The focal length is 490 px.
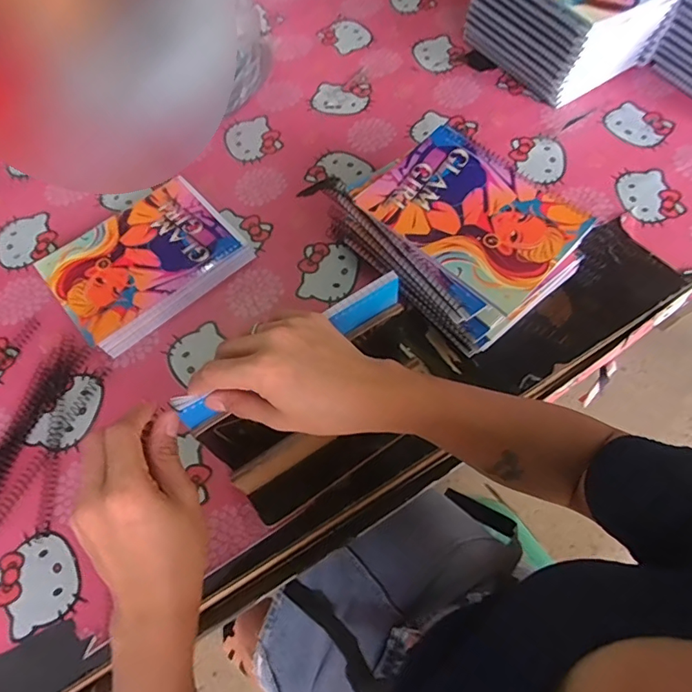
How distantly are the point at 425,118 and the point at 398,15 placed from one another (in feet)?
0.82

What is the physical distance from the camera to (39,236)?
626 millimetres

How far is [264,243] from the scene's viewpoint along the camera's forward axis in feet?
1.99

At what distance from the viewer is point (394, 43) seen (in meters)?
0.77

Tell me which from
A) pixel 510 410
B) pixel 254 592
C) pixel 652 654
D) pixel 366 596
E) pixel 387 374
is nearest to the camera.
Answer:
pixel 652 654

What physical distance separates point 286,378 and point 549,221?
1.095 feet

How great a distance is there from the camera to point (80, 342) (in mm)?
545

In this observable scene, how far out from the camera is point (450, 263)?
474 mm

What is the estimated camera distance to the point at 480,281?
0.47 meters

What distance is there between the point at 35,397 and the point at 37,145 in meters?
0.40

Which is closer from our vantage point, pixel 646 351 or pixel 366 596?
pixel 366 596

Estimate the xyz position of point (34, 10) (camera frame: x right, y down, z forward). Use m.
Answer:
(-0.456, -0.492, 0.721)

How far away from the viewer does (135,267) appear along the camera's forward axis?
566 mm

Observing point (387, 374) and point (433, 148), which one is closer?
point (387, 374)

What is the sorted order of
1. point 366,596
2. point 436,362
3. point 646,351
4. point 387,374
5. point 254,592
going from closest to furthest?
point 387,374, point 254,592, point 436,362, point 366,596, point 646,351

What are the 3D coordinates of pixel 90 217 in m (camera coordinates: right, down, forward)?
(-0.328, -0.165, 0.632)

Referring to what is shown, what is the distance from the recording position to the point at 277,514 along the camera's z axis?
18.04 inches

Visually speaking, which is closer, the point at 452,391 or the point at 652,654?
the point at 652,654

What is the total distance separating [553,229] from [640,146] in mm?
300

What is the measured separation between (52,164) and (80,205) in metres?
0.10

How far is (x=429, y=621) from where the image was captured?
488 millimetres

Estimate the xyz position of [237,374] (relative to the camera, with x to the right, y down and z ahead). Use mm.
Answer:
(-70, 18, 317)

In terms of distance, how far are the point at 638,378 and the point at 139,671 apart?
1600 mm
